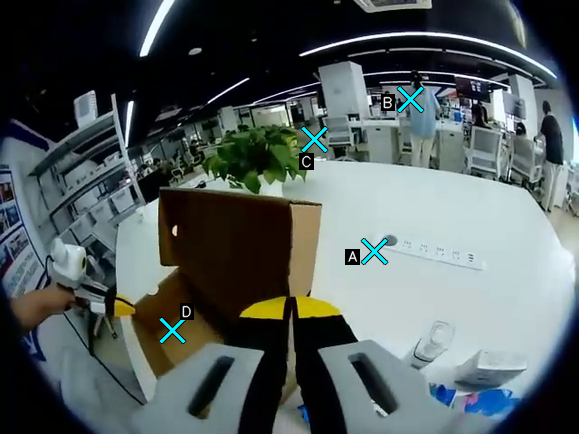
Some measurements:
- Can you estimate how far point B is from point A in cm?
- 236.2cm.
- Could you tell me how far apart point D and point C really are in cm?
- 543.3cm.
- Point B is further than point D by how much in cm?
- 140.3cm.
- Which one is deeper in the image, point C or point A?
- Point C.
